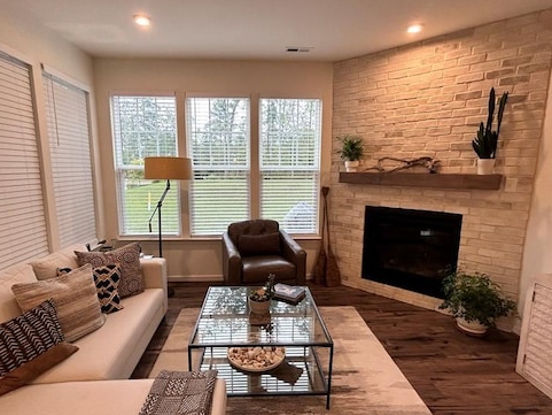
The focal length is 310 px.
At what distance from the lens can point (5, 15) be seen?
87.9 inches

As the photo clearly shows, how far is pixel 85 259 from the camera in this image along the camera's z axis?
2.33 metres

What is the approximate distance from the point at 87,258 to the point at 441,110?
345 cm

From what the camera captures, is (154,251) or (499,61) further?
(154,251)

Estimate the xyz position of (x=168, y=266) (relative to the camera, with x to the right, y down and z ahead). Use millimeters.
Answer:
(-1422, 772, 4012)

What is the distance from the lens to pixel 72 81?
3110 millimetres

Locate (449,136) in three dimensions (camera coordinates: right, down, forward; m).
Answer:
(1.67, -0.68, 3.16)

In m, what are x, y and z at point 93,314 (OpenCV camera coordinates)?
(-1.17, 0.69, 1.93)

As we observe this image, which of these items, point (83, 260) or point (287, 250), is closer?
point (83, 260)

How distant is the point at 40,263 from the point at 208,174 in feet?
7.15

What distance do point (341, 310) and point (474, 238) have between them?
1443 mm

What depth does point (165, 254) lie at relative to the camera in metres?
3.98

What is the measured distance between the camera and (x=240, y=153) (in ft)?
13.0

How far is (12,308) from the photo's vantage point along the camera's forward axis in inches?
65.8

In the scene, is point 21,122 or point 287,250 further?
point 287,250

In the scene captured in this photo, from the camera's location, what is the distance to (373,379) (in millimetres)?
2190

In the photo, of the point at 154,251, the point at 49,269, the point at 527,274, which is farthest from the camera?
the point at 154,251

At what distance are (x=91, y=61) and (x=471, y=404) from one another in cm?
471

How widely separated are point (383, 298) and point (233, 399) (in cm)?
225

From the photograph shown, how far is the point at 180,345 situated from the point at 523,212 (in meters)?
3.14

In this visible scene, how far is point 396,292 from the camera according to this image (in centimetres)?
358

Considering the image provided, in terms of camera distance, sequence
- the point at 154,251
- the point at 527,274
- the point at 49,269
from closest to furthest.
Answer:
the point at 49,269
the point at 527,274
the point at 154,251

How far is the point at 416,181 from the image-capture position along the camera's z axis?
10.7 feet
